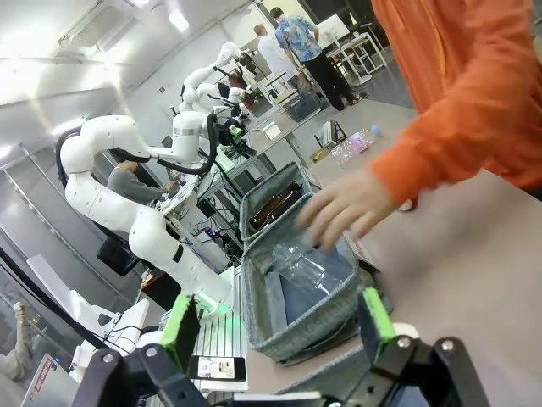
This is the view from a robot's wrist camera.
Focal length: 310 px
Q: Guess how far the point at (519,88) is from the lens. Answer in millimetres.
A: 293 mm
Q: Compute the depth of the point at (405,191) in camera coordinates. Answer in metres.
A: 0.37 m
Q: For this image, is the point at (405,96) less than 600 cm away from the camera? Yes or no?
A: yes
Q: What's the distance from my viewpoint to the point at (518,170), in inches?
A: 20 in
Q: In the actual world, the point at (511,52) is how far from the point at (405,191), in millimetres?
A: 266 mm
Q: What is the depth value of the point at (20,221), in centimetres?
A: 272 cm
